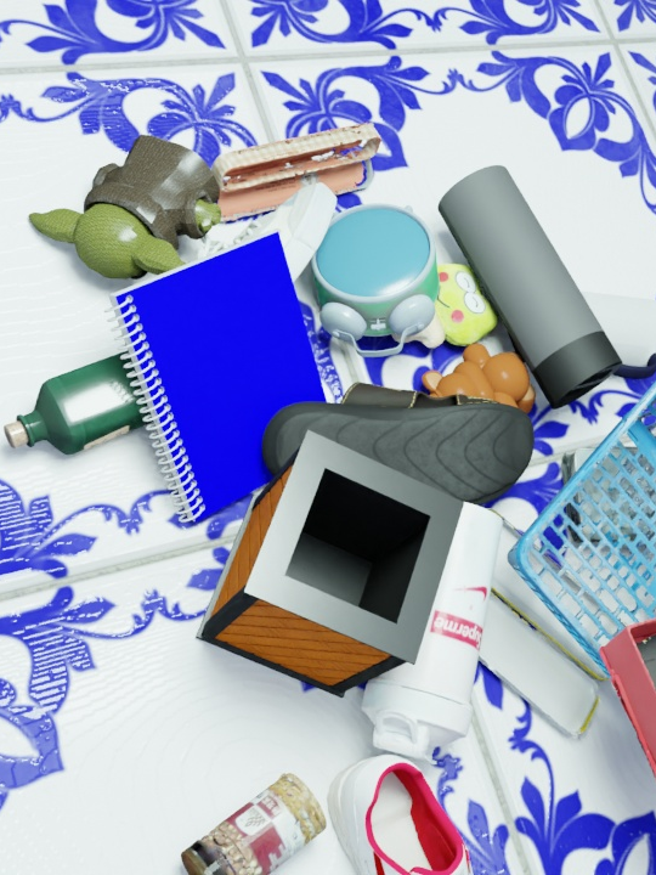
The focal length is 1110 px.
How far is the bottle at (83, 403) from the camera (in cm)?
95.2
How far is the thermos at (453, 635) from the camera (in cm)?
97.1
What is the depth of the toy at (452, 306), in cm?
113.6
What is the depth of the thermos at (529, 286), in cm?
112.0
